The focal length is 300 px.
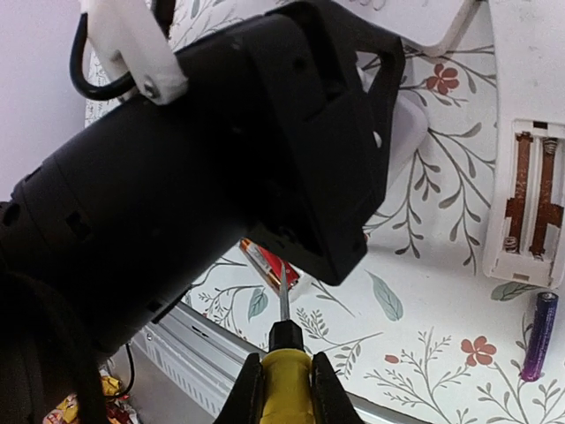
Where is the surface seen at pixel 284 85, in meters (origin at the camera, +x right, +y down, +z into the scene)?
(0.000, -0.021, 0.047)

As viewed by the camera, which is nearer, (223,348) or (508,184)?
(508,184)

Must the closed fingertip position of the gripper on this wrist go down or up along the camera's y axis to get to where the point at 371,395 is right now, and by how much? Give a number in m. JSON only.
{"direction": "down", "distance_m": 0.062}

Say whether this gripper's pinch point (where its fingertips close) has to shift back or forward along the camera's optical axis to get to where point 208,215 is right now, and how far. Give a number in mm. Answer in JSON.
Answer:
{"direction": "back", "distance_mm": 22}

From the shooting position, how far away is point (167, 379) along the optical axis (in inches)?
13.55

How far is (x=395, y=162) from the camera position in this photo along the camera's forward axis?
0.412ft

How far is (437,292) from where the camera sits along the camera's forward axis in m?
0.130

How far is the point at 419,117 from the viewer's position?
120 mm

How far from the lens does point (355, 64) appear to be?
0.218 feet

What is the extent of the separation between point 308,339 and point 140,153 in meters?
0.164

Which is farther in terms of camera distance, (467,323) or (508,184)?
(467,323)

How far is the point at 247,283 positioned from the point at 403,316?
115 millimetres

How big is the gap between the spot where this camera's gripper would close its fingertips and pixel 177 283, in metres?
0.049

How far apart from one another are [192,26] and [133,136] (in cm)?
23.0

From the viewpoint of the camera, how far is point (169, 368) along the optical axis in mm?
331

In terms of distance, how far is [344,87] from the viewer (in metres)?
0.062

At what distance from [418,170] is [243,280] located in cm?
14.5

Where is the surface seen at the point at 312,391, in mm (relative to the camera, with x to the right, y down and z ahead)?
(7, 47, 69)

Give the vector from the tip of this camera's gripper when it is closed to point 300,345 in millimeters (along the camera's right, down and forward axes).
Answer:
(5, -5, 5)

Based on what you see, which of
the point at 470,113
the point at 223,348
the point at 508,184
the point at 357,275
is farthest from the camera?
the point at 223,348

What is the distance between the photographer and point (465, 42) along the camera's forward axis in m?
0.106

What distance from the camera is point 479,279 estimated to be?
0.116m

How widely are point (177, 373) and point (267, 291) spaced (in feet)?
0.717

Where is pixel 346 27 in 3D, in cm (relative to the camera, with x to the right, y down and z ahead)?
(1.5, -4.5, 6.4)

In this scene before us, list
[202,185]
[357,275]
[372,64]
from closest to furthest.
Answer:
1. [202,185]
2. [372,64]
3. [357,275]

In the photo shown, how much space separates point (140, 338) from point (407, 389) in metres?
0.378

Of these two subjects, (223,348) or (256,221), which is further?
(223,348)
